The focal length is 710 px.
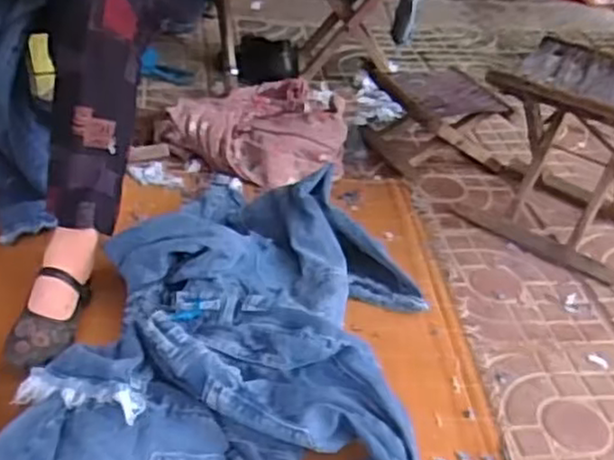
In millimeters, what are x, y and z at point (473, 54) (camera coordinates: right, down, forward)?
(566, -593, 2483)

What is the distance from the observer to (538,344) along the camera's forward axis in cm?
119.9

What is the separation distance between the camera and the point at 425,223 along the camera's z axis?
1488 millimetres

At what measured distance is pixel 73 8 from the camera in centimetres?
109.8

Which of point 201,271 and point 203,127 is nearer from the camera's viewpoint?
point 201,271

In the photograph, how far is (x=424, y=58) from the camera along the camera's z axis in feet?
8.054

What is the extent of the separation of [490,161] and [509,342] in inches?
25.13

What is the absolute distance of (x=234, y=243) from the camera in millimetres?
1148

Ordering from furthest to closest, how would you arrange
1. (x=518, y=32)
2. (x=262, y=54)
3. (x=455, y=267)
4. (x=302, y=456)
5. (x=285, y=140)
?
1. (x=518, y=32)
2. (x=262, y=54)
3. (x=285, y=140)
4. (x=455, y=267)
5. (x=302, y=456)

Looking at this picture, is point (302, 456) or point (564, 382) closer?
point (302, 456)

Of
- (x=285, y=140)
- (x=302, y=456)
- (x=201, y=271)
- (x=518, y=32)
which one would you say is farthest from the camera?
(x=518, y=32)

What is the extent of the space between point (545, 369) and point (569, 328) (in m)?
0.132

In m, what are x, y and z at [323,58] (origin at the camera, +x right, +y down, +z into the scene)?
(0.046, -0.497, 2.107)

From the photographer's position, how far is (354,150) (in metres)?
1.760

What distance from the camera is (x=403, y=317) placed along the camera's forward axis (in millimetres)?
1223

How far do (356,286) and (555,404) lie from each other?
1.249ft

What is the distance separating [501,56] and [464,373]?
1.645m

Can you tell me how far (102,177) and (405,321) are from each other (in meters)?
0.553

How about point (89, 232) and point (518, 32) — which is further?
point (518, 32)

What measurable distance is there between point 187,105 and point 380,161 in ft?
1.605

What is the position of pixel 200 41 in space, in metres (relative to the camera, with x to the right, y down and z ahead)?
(-0.373, -0.657, 2.524)

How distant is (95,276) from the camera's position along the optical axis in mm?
1184

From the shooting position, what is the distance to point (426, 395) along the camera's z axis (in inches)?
41.74
